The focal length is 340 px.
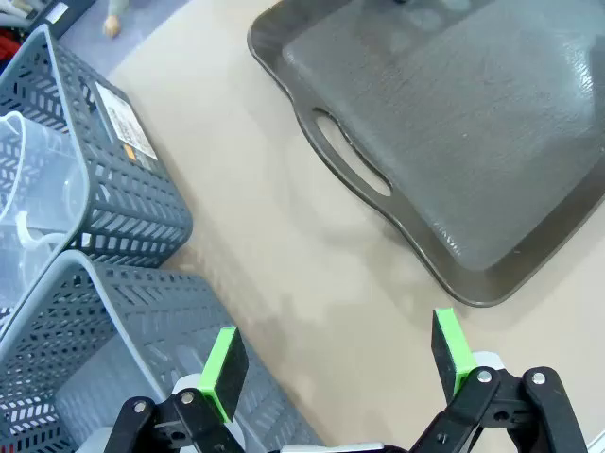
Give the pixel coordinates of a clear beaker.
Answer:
[33,188]

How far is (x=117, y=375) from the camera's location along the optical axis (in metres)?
0.277

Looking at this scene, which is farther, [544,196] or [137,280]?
[544,196]

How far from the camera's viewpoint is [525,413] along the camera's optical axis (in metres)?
0.075

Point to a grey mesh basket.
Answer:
(123, 348)

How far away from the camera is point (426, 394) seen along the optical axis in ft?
0.727

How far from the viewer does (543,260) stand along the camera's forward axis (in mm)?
185

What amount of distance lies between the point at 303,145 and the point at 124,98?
0.651 ft

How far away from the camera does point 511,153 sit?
8.59 inches

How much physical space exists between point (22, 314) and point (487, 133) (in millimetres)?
344

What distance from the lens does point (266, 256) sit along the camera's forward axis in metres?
0.260

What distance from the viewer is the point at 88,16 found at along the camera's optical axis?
167.5 cm

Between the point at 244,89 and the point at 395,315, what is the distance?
22.3cm

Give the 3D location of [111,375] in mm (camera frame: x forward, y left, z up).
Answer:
(279, 189, -141)

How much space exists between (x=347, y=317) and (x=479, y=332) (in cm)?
9.8

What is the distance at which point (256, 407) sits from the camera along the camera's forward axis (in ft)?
0.649

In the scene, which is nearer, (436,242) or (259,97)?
(436,242)

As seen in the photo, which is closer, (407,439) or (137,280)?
(137,280)

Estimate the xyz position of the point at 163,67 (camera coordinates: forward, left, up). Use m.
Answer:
(0.305, 0.145, 0.170)
